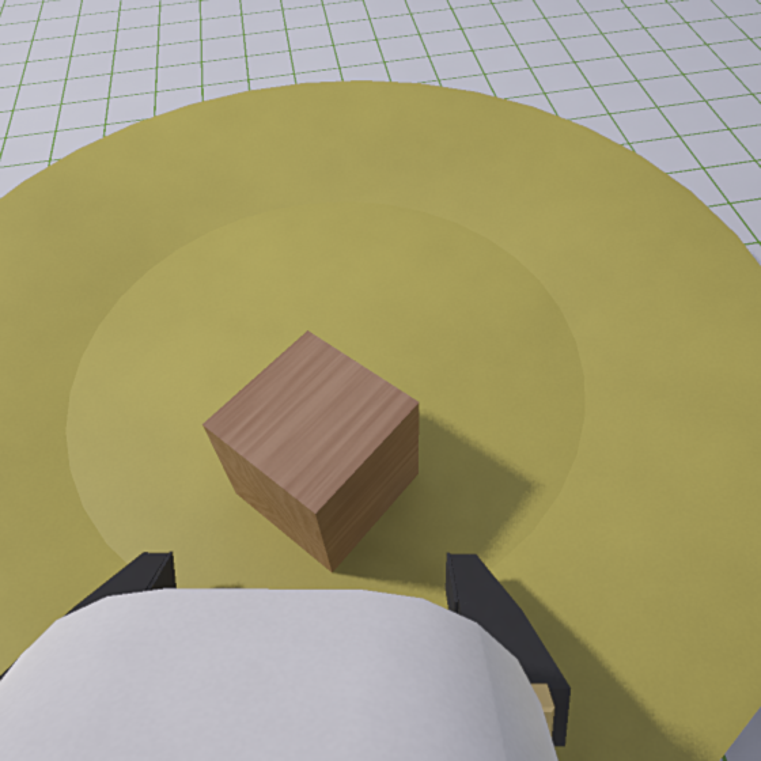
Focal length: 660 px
the block at 318,446 less than 2 centimeters from the end effector fingertips
Answer: no
the plate at 455,296 less than 30 centimeters from the end effector fingertips
Answer: yes
pixel 358,521 less than 3 centimeters from the end effector fingertips
Answer: yes
pixel 57,192 less than 8 centimeters from the end effector fingertips
Answer: no
